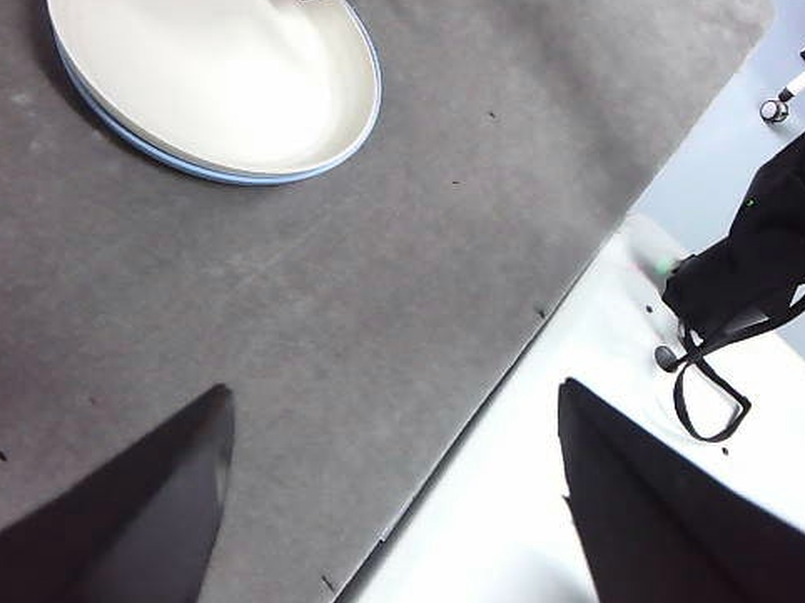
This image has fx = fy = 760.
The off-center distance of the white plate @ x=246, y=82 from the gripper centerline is 3.9 inches to the left.
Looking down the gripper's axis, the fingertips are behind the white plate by 15.0 inches.
